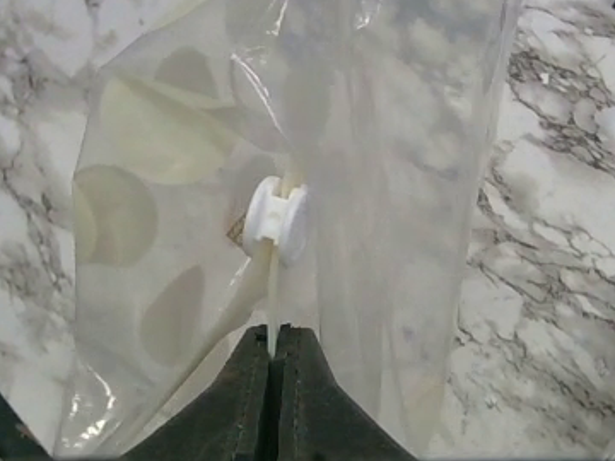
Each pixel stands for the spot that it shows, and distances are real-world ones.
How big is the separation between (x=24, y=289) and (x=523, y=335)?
0.320m

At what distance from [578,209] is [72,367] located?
33.3cm

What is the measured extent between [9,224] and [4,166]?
4.4 centimetres

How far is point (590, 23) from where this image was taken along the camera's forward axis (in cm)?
45.8

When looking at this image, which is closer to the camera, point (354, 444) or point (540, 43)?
point (354, 444)

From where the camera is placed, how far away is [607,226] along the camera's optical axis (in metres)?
0.415

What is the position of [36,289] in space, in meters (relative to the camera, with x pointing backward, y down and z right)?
(-0.440, 0.039, -0.178)

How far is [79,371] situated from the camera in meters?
0.416

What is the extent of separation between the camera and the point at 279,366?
11.4 centimetres

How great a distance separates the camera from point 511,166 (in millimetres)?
433

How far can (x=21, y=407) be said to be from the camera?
1.368 feet

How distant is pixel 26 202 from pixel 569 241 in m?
0.360

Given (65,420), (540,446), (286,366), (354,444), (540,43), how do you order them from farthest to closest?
(540,43) → (65,420) → (540,446) → (286,366) → (354,444)

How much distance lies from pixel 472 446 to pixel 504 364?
52 millimetres

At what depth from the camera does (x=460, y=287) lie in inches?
16.21

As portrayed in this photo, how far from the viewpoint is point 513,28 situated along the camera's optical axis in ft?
1.518

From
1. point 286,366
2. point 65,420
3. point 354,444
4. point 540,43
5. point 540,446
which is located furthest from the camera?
point 540,43

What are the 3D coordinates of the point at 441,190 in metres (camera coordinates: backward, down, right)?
(-0.426, -0.025, 0.085)

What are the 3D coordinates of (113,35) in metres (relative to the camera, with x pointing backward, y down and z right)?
(-0.494, -0.143, -0.142)

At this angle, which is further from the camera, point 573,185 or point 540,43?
point 540,43

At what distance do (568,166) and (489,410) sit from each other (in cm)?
16.4

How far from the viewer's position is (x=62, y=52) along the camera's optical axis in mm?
494

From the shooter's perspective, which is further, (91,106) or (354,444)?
(91,106)
